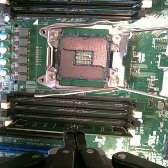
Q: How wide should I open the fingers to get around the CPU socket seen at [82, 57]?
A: 5.9 cm
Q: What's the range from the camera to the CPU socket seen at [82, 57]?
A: 21.2 cm
